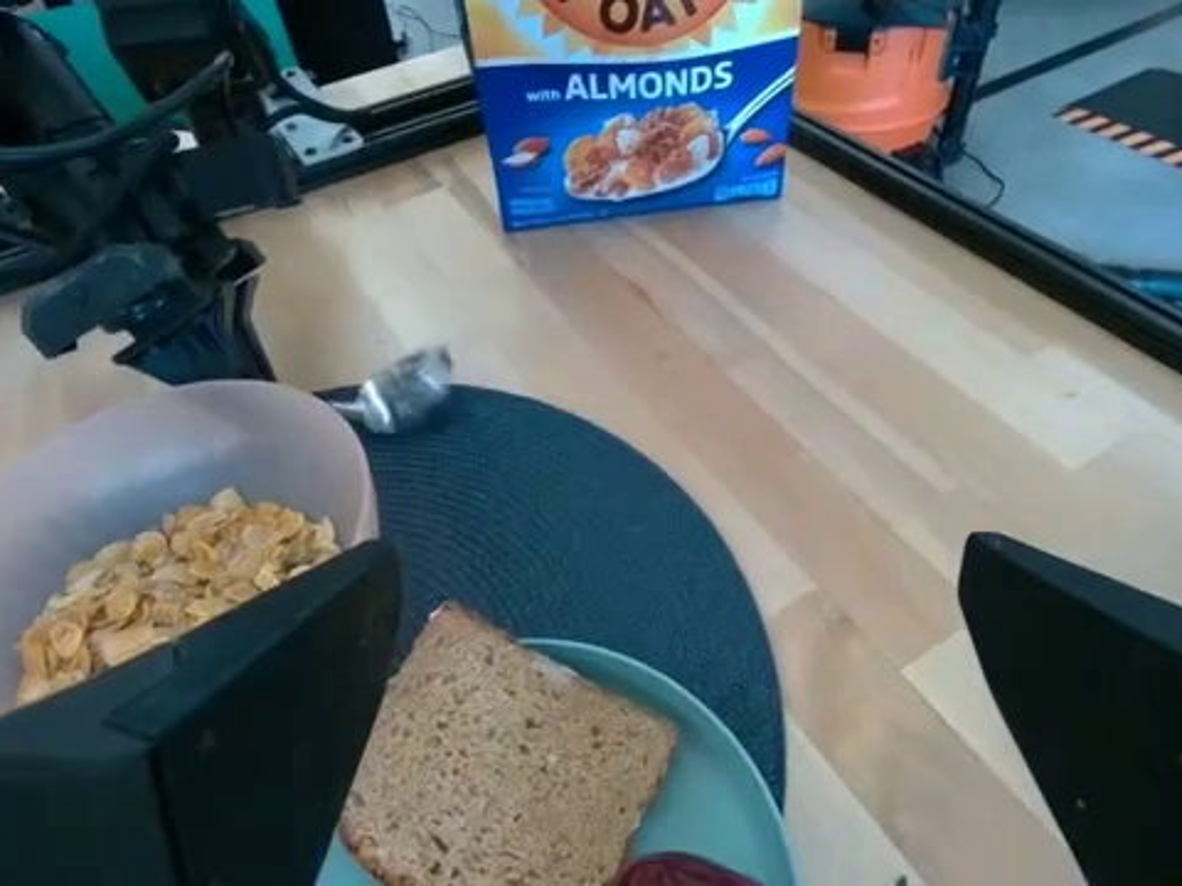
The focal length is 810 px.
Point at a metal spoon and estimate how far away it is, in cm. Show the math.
Pixel: (402, 392)
Opposite edges: (384, 370), (415, 426)
Size in pixels = √((415 - 384)² + (426 - 370)²) = 64 px
True size ≈ 3.6 cm
Depth = focal length × true size / size in pixels = 810 × 3.6 / 64 = 45.6 cm
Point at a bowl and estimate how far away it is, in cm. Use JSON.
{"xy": [200, 439], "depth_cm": 38.0}
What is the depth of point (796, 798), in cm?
28.7
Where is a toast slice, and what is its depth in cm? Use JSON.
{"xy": [513, 771], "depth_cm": 27.5}
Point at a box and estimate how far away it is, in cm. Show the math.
Pixel: (634, 87)
Opposite edges: (483, 115), (789, 115)
Size in pixels = 789 - 483 = 306 px
True size ≈ 19.3 cm
Depth = focal length × true size / size in pixels = 810 × 19.3 / 306 = 51.1 cm
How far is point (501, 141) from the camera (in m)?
0.511
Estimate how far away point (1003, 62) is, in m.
2.621
